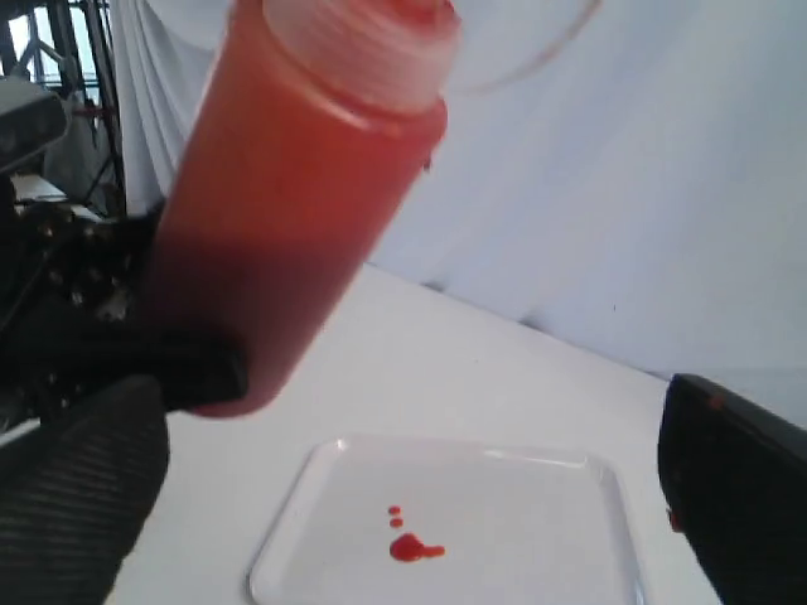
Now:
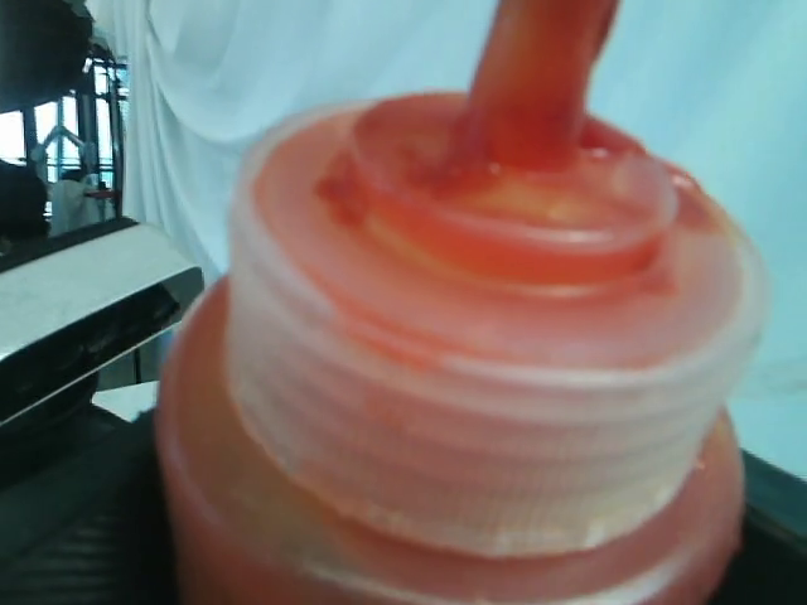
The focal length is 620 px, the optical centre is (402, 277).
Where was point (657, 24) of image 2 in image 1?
out of view
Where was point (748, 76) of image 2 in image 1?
out of view
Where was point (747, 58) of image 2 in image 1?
out of view
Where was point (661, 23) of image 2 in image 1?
out of view
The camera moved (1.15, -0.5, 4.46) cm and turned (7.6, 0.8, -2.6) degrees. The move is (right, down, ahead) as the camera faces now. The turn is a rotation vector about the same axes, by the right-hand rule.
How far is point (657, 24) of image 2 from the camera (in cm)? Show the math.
Same point in image 1: out of view, so can't triangulate
Depth ≈ 44.6 cm
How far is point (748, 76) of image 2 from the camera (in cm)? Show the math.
Same point in image 1: out of view, so can't triangulate
Depth ≈ 42.5 cm
